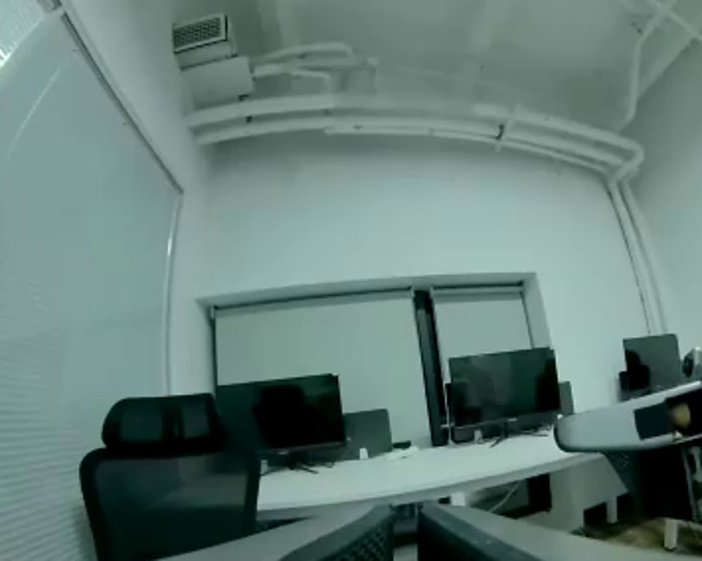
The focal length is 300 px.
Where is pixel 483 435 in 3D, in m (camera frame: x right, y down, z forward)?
(0.737, 0.856, 1.415)

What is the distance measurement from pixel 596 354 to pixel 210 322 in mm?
2743

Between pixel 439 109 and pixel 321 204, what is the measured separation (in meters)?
1.041

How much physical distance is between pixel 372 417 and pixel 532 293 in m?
1.489

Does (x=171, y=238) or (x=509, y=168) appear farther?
(x=509, y=168)

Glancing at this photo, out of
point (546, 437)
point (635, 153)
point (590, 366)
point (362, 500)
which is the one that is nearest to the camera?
point (362, 500)

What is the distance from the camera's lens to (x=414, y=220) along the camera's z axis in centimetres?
209.8

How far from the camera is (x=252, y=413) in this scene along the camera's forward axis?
1398 mm

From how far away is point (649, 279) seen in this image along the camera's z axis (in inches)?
76.25

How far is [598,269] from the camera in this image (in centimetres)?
199.2

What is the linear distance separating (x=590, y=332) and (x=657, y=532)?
146.9cm

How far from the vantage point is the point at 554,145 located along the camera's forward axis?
216.3 centimetres

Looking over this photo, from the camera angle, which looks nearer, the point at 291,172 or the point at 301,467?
the point at 301,467

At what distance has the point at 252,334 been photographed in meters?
1.939

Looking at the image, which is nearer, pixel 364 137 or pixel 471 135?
pixel 471 135

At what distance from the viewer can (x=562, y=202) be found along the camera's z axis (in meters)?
2.248

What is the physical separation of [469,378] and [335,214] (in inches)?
54.37

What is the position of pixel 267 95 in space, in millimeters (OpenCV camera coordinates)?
(-633, -1378, 2187)

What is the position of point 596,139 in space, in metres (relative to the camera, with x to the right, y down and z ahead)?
(1.945, -1.331, 2.020)

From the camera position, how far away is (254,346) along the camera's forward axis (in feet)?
6.253

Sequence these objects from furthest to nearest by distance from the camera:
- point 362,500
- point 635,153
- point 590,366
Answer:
point 635,153
point 590,366
point 362,500

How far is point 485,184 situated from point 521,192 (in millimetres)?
318

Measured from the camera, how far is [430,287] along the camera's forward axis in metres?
2.077
